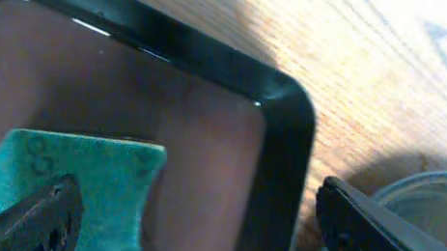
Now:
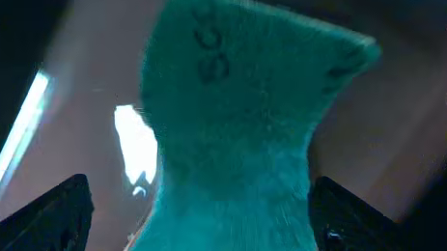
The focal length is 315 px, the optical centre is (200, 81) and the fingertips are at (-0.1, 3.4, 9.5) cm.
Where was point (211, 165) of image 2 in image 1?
out of view
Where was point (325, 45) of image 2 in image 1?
[130, 156]
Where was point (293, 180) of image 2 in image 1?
out of view
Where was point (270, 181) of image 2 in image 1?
out of view
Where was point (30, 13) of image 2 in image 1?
out of view
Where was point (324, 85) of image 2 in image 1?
[136, 184]
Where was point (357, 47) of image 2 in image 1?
[152, 153]
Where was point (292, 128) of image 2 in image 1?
[120, 223]
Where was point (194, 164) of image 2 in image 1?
out of view
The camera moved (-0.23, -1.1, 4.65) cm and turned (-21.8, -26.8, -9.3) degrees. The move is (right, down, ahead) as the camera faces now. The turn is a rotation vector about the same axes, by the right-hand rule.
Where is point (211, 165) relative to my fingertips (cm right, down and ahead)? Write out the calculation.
In image 1: out of view, so can't triangulate
Estimated depth: about 11.3 cm
Right of the camera = (x - centre x) * depth / focal length = (211 - 200) * 11.3 / 315 = 0.4 cm
Down from the camera = (y - centre y) * depth / focal length = (165 - 81) * 11.3 / 315 = 3.0 cm
From the fingertips = (right, down, depth) - fingertips = (0.4, 3.0, 11.3) - (-0.1, 3.4, 9.5) = (0.5, -0.4, 1.8) cm
Between the fingers? no
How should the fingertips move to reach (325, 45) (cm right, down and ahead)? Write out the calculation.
In image 1: (130, 156)
Lens distortion: small
Corrected for the turn = (130, 156) rotated by (21.8, 26.8, 9.3) degrees = (280, 33)
Shift in x = 280 - 325 = -45 px
Pixels from centre = 280 - 200 = 80 px
Depth = (focal length * move right - pixels from centre * move ahead) / shift = (315 * (-0.23) - 80 * 4.65) / (-45) = (-72.45 - 372) / (-45) = -444.45 / (-45) = 9.9 cm
Right of the camera = (x - centre x) * depth / focal length = (325 - 200) * 9.9 / 315 = 3.9 cm
Down from the camera = (y - centre y) * depth / focal length = (45 - 81) * 9.9 / 315 = -1.1 cm
From the fingertips = (right, down, depth) - fingertips = (3.9, -1.1, 9.9) - (-0.1, 3.4, 9.5) = (4.0, -4.5, 0.4) cm
Between the fingers? no
